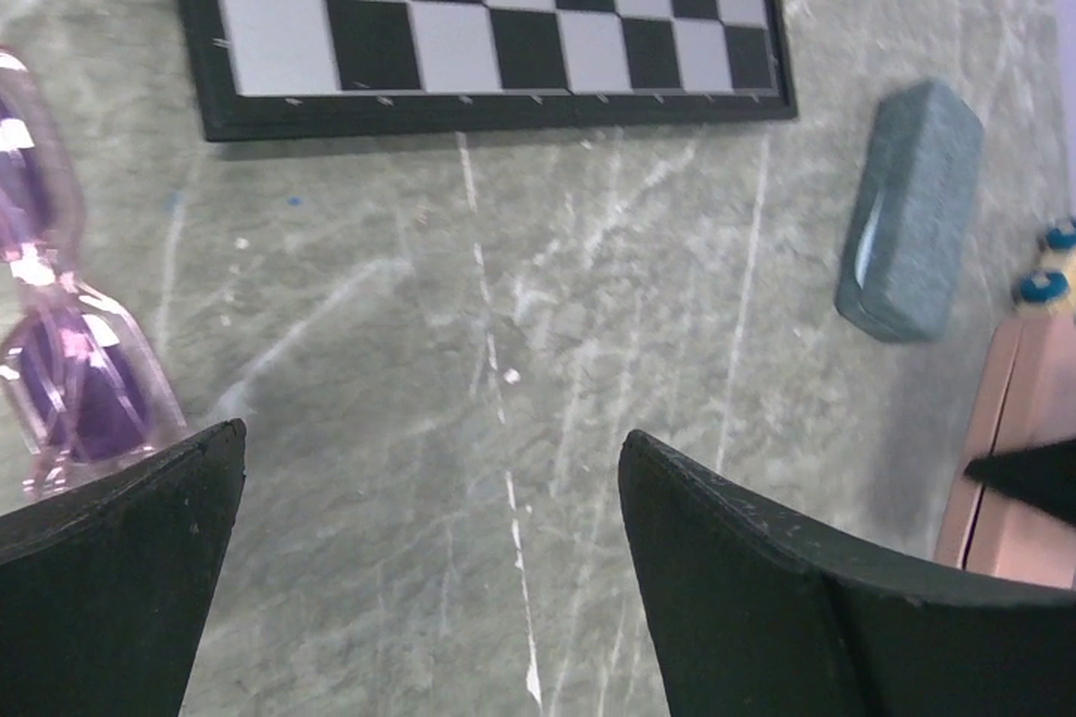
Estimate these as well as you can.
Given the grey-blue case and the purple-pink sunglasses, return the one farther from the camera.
The grey-blue case.

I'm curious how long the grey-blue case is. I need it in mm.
167 millimeters.

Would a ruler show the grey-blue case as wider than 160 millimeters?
Nope.

